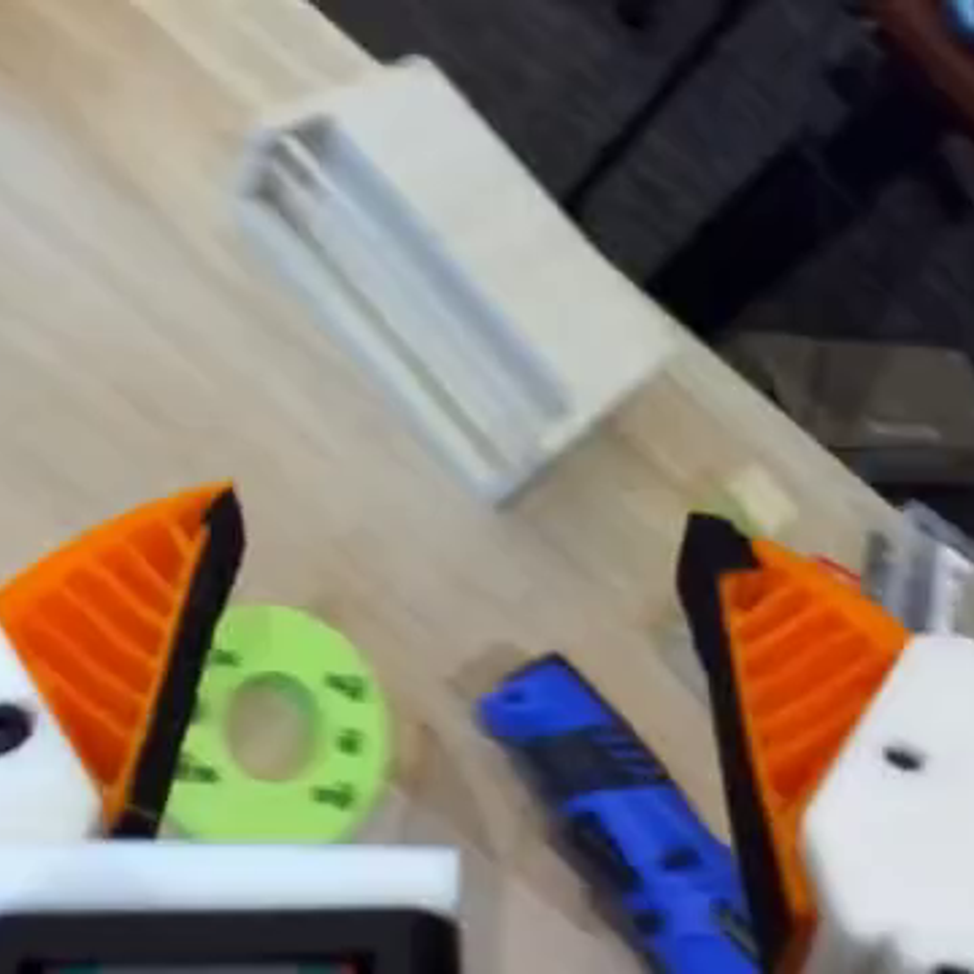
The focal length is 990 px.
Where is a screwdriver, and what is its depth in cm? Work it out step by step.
Location: (626, 807)
Endpoints: (575, 863), (681, 792)
Span in the image = √((681 - 575)² + (863 - 792)²) = 128 px
Actual span ≈ 5.0 cm
Depth = focal length × actual span / span in the image = 990 × 5.0 / 128 = 38.7 cm
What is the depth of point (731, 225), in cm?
149.4
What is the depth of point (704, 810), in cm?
43.0
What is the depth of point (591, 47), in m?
2.230
